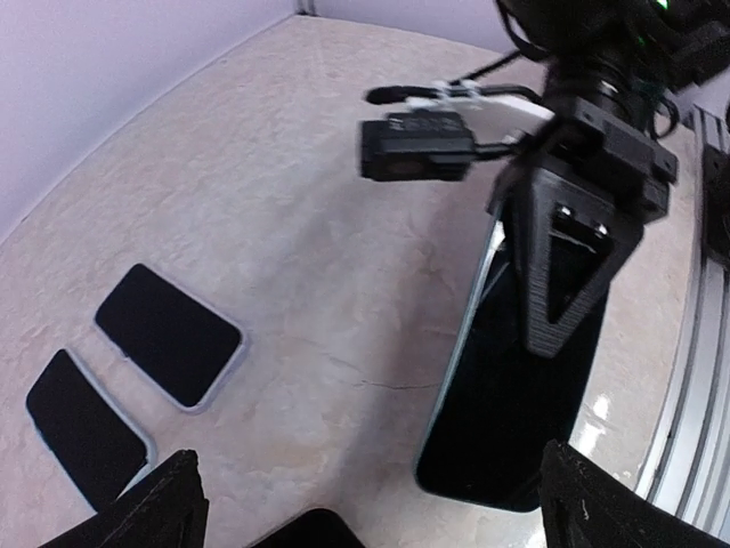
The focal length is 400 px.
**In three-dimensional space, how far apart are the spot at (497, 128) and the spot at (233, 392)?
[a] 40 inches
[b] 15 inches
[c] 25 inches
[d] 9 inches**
[d] 9 inches

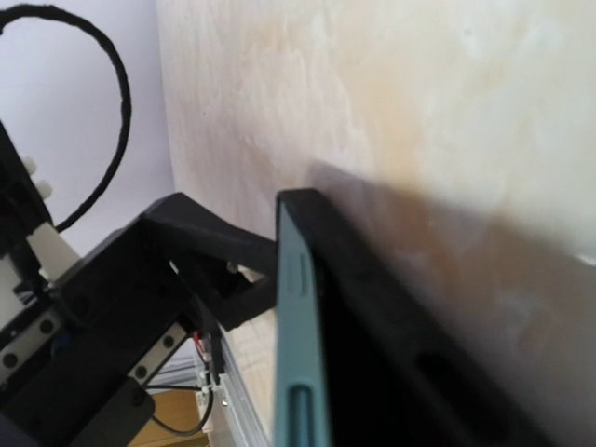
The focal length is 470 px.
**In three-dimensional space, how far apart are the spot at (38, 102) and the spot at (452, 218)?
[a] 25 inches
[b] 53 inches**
[a] 25 inches

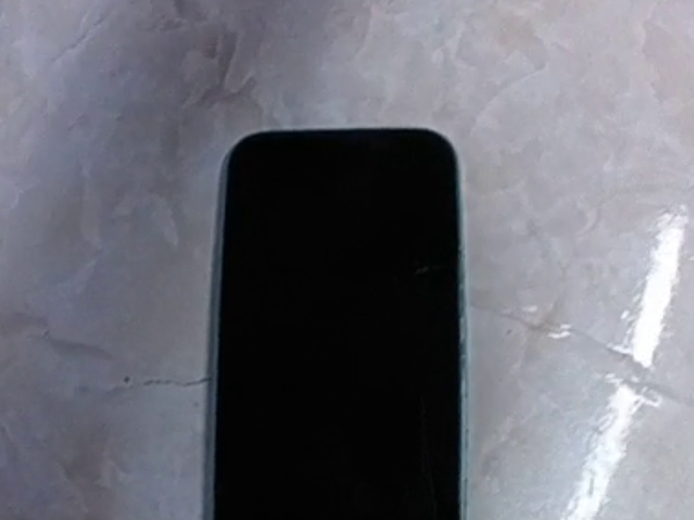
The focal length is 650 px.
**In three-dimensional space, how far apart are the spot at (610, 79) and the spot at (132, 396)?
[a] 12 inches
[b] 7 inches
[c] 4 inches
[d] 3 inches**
[b] 7 inches

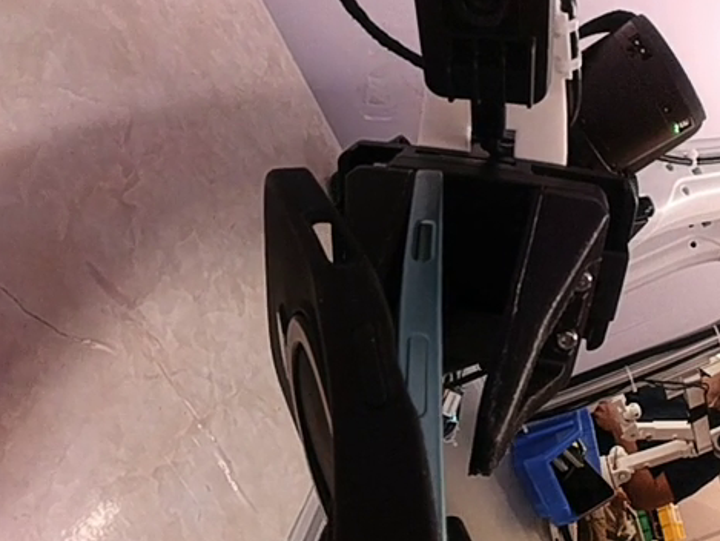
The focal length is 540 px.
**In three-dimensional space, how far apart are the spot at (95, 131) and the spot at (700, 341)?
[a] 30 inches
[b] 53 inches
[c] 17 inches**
[a] 30 inches

